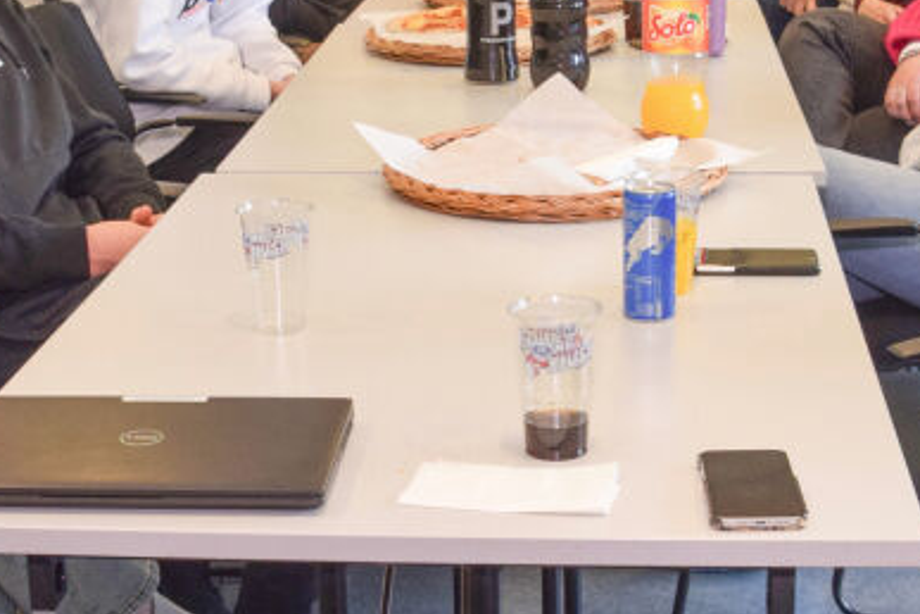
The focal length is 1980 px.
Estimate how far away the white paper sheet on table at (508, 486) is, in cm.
155.8
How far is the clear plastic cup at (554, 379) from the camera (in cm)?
162.1
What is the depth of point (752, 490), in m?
1.515
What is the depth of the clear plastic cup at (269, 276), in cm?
194.3
